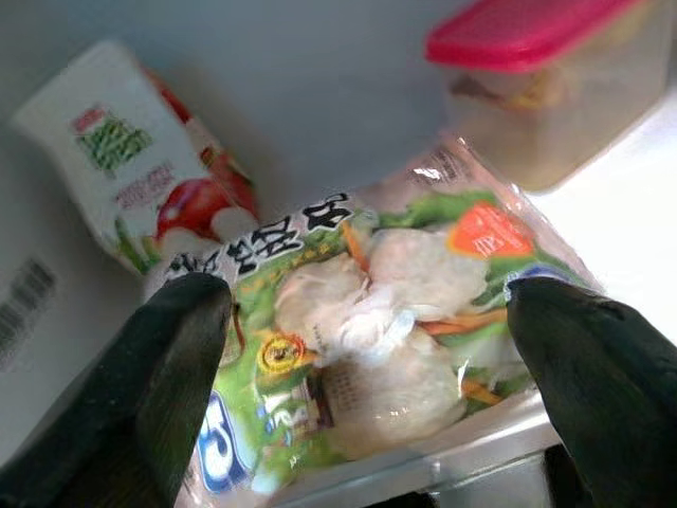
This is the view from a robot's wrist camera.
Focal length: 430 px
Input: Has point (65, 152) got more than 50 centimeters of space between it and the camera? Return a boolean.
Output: False
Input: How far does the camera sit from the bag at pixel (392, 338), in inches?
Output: 5.2 inches.
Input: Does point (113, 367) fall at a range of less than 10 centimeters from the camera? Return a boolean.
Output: True
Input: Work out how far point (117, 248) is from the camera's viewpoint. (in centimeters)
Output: Estimated at 22.8 centimeters.
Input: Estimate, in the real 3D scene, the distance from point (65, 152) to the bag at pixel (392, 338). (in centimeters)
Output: It's about 19.3 centimeters.
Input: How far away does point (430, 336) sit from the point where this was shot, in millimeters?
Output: Maybe 126 millimeters.
